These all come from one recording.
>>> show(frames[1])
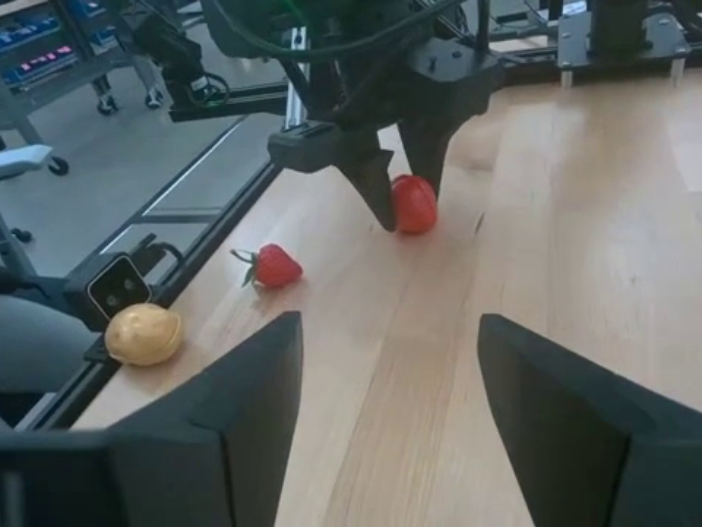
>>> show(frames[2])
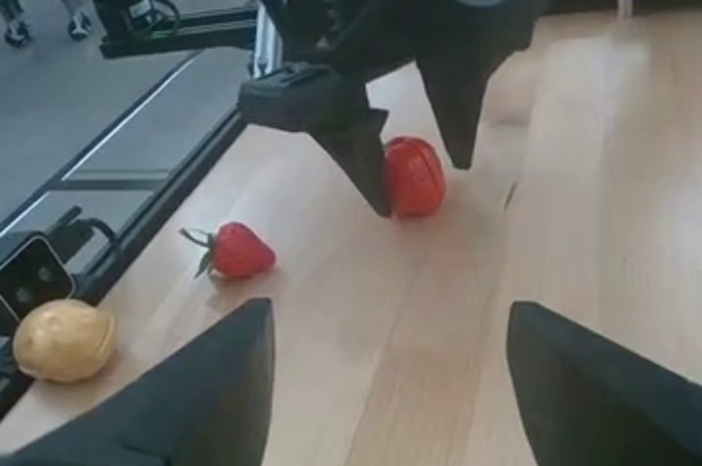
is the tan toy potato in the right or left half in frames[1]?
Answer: Left
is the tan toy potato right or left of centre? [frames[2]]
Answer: Left
